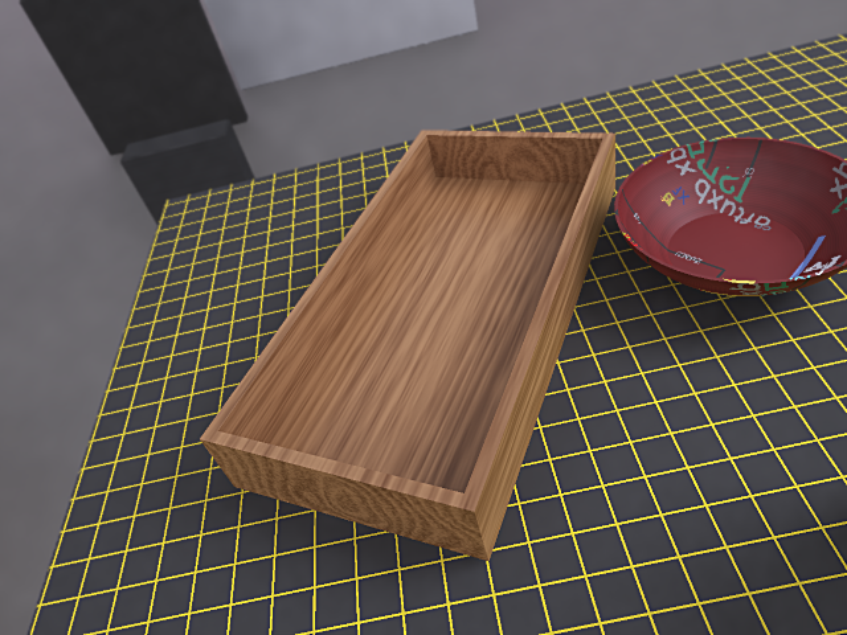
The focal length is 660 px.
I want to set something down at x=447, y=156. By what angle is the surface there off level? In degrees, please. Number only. 90
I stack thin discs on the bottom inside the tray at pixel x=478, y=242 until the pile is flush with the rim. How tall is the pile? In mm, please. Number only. 24
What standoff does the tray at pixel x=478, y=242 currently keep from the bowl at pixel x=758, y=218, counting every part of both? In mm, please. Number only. 9
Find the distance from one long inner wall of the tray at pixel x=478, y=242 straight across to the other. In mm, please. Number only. 86
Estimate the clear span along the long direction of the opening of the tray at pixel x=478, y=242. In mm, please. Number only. 183
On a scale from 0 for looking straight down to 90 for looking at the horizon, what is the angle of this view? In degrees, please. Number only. 47
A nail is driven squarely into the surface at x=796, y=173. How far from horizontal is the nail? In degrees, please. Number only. 39
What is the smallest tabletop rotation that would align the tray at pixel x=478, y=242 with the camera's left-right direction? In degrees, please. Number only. 68
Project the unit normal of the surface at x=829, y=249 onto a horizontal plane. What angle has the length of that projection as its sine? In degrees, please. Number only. 42
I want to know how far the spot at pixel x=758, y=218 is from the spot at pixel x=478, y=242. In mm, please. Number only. 116
